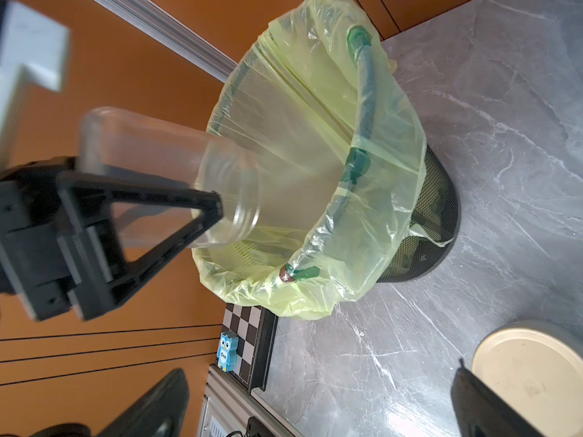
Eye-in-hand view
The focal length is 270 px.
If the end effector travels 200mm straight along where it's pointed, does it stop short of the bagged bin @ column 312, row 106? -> Yep
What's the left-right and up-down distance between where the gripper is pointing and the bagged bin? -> Adjust 10mm left and 72mm up.
